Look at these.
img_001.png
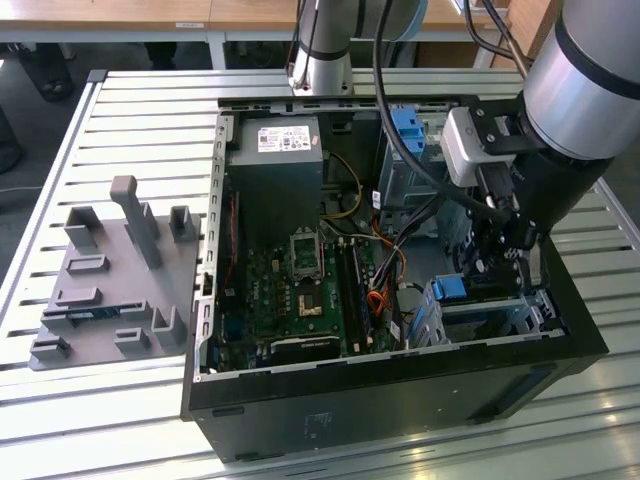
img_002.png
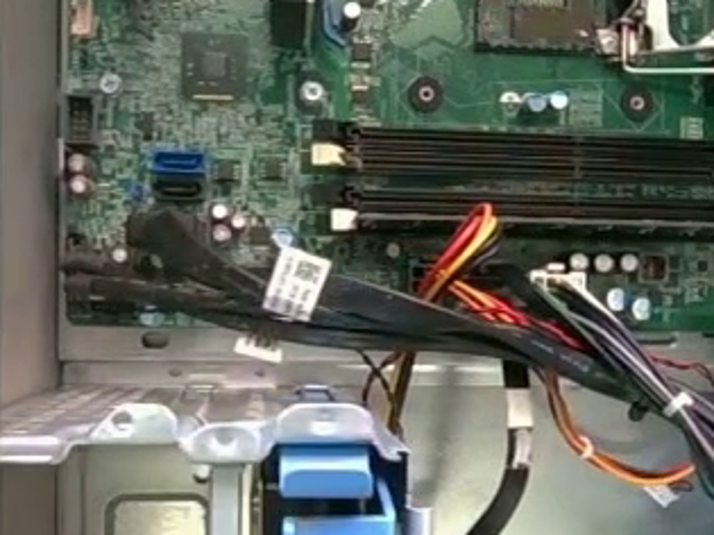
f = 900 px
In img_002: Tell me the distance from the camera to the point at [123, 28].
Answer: 30.1 cm.
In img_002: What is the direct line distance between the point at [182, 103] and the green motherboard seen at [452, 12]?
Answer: 9.7 cm.
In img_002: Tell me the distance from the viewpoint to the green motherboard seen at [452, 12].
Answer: 31.4 cm.
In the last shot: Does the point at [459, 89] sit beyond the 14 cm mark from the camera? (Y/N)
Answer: Y.
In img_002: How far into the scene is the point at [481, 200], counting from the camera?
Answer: 30.1 cm.
